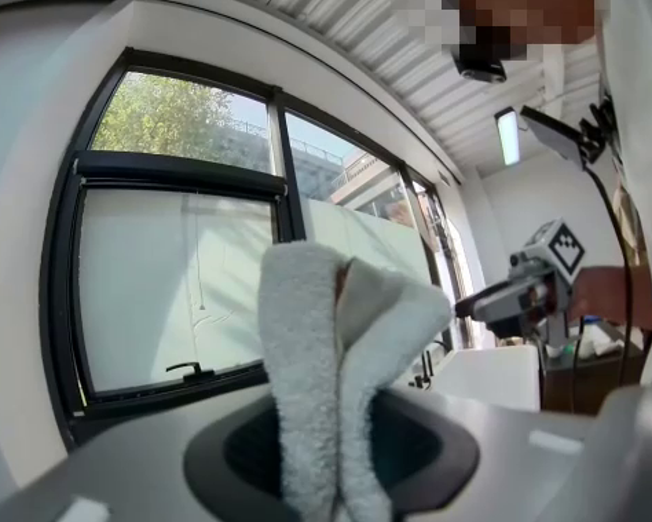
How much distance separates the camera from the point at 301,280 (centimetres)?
8.2 centimetres.

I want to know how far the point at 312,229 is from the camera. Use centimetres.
Its depth is about 109.3 centimetres.

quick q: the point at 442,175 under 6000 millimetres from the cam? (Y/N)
Y.

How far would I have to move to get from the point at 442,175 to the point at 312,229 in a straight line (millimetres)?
Approximately 2342 millimetres.

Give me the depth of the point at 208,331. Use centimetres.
66.5 centimetres, roughly.

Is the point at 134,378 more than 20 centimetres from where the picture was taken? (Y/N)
Y.

